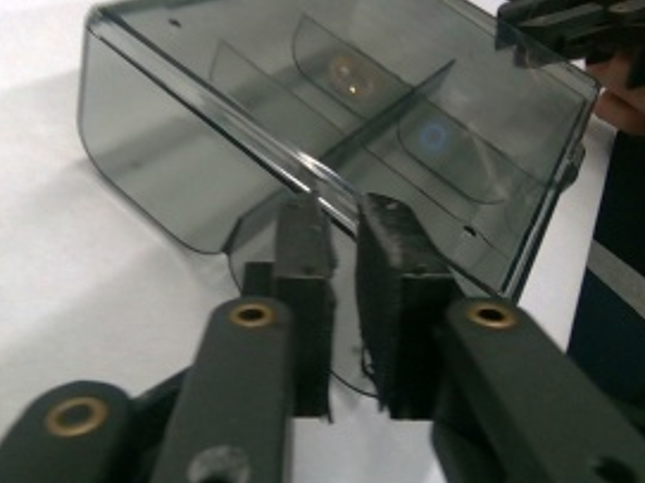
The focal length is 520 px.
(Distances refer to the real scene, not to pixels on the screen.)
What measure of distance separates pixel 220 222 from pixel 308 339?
0.232 feet

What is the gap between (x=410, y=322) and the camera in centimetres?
7.7

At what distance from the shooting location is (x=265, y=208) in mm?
127

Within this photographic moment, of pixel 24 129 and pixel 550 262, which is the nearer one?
pixel 24 129

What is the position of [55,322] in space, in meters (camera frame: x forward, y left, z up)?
(0.122, 0.065, -0.020)

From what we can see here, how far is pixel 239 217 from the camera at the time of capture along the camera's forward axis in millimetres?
134

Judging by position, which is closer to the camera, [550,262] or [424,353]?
[424,353]

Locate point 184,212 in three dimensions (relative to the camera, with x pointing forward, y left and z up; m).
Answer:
(0.144, 0.039, 0.008)

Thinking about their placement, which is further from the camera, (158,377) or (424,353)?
(158,377)

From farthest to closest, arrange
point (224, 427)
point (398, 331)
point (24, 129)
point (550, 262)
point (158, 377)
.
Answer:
point (550, 262), point (24, 129), point (158, 377), point (398, 331), point (224, 427)

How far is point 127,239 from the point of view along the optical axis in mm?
146

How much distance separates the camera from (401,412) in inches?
3.23

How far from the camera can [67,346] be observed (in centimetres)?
11.9

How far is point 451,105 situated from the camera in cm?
25.2

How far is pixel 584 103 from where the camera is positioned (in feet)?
0.770

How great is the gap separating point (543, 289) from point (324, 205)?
0.143 metres

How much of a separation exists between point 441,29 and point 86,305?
0.206 m

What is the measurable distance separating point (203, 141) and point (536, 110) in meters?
0.176

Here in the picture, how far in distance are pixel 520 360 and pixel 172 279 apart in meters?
0.104

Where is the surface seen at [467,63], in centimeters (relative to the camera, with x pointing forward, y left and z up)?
(25.0, -6.9, 8.5)

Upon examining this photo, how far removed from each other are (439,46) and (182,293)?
0.181 meters

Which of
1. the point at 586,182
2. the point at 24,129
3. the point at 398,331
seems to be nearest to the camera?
the point at 398,331

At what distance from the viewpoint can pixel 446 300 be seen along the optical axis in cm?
7.7
